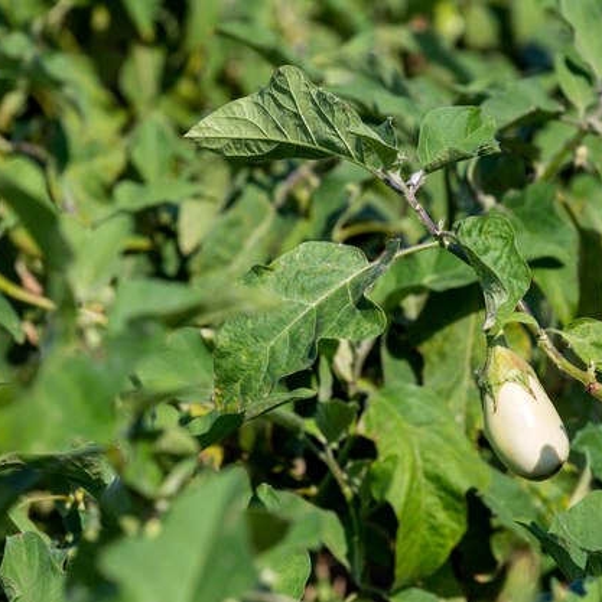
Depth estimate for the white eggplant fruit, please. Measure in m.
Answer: approximately 1.21 m
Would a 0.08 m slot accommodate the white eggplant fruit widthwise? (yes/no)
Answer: yes
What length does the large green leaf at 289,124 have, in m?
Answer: approximately 0.13 m
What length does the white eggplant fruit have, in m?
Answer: approximately 0.09 m
